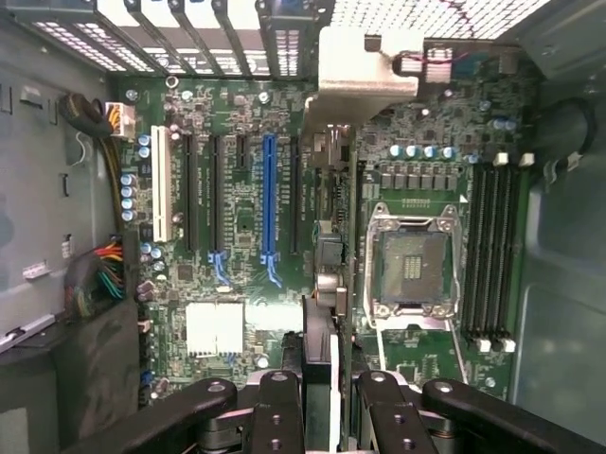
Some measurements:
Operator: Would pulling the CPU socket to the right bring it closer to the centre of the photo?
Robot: no
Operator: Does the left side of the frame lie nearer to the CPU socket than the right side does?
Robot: no
